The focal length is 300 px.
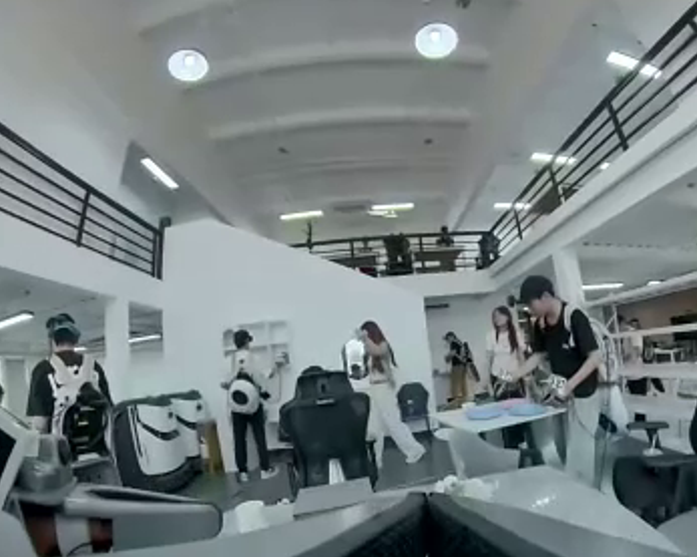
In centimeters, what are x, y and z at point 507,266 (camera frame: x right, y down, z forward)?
(282.4, -30.6, 502.7)

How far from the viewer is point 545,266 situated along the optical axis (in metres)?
4.326

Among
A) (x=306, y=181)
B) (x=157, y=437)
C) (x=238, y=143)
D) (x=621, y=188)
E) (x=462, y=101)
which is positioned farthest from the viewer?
(x=306, y=181)

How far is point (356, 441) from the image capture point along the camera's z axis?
1.711m

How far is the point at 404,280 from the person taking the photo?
5759 millimetres

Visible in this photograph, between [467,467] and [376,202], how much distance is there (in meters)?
8.160

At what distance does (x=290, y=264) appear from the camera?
14.657 feet

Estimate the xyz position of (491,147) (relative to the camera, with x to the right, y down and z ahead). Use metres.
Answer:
(2.737, -2.781, 5.672)

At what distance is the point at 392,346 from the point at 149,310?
371.0 cm

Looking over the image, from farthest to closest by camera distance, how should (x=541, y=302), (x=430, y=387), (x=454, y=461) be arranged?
(x=430, y=387)
(x=541, y=302)
(x=454, y=461)

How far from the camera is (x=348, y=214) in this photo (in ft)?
28.141

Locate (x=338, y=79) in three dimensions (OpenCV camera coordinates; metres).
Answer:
(-0.327, -3.704, 5.486)

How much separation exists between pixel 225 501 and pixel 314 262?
10.402 ft

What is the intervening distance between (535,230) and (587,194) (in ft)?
4.103

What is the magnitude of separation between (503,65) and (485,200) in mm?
3255

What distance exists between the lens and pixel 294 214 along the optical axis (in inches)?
338.13

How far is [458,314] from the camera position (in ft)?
20.466

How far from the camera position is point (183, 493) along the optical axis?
2806 mm

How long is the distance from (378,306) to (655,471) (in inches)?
145.93

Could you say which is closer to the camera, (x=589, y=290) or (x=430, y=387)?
(x=430, y=387)

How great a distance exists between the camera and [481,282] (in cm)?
574.7

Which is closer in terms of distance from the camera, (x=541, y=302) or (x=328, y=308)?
(x=541, y=302)

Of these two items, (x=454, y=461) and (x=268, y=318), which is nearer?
(x=454, y=461)
